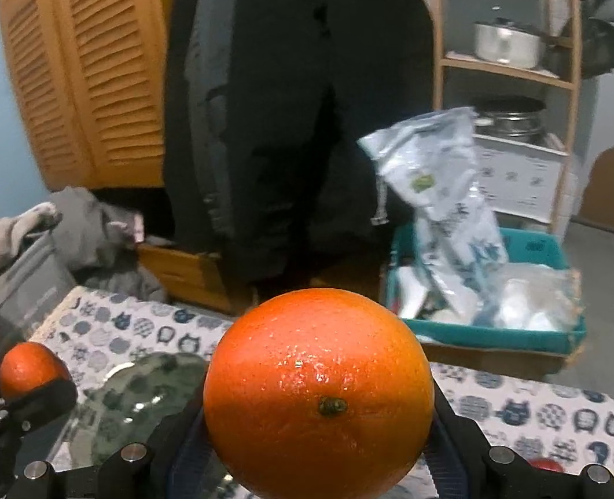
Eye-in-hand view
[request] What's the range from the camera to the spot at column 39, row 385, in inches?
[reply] 5.1 in
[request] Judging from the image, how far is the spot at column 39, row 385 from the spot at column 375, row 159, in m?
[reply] 0.480 m
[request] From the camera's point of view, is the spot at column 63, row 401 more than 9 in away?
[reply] no
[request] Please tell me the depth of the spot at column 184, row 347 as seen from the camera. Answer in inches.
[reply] 19.5 in
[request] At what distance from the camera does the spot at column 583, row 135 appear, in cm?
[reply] 77.7 cm
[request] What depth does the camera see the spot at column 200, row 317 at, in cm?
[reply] 53.1 cm
